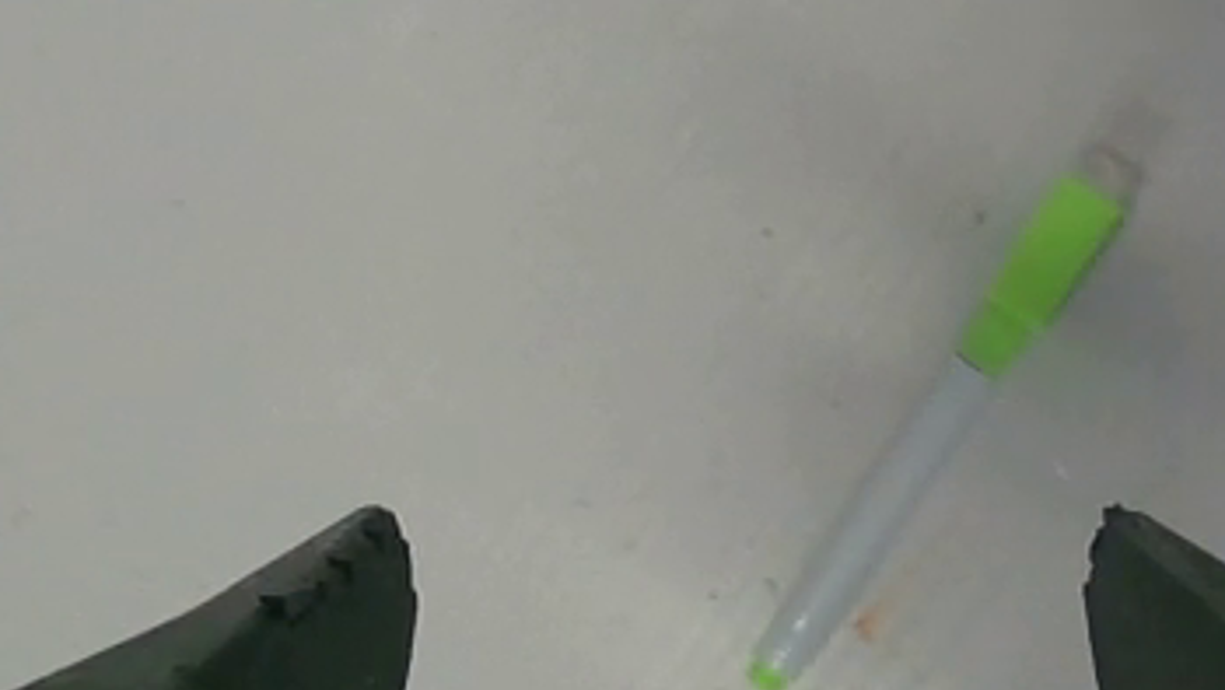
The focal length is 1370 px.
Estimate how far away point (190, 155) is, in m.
0.280
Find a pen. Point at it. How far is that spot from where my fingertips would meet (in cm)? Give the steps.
Where the fingertips would meet: at (751, 539), depth ≈ 14.9 cm
Pen: at (1076, 225), depth ≈ 22.0 cm
Forward = object depth - fingertip depth = 22.0 - 14.9 = 7.1 cm
Right of the fingertips ≈ 5.2 cm
Down from the fingertips ≈ -4.2 cm
Total distance = sqrt(forward^2 + right^2 + down^2) = sqrt(7.1^2 + 5.2^2 + (-4.2)^2) = 9.8 cm
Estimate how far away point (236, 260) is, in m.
0.280
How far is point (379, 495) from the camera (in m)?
0.276
